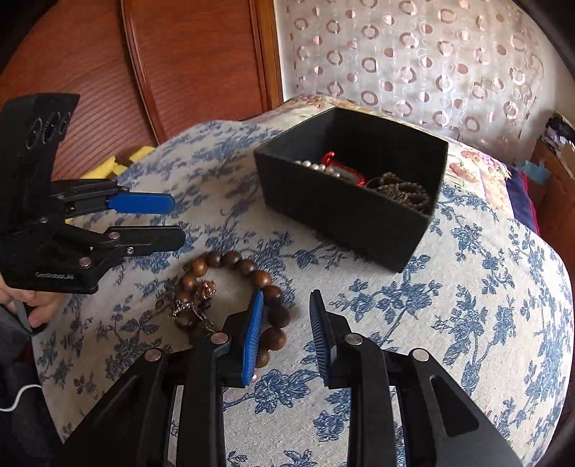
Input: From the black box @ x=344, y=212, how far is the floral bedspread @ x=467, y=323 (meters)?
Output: 0.120
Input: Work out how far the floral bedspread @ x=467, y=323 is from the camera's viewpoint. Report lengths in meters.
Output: 0.107
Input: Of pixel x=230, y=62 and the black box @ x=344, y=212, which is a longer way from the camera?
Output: pixel x=230, y=62
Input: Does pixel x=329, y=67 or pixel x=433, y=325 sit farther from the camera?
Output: pixel x=329, y=67
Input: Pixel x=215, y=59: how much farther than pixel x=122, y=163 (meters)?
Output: 0.245
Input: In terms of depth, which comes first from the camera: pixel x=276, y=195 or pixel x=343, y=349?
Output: pixel x=343, y=349
